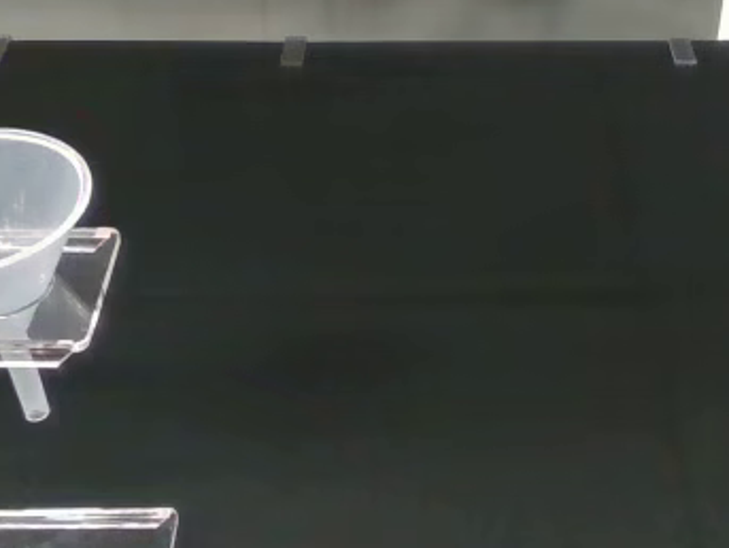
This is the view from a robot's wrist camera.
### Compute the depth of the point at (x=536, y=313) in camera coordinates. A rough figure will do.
78 centimeters or so.

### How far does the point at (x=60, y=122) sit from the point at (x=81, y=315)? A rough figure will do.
Just about 50 centimeters.

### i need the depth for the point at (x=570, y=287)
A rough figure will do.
The point at (x=570, y=287) sits about 80 centimeters away.

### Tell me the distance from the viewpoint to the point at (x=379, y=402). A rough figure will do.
It's roughly 72 centimeters from the lens.

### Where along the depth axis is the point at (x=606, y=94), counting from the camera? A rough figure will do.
I'd say 99 centimeters.

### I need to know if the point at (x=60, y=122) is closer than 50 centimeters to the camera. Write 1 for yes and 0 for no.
0

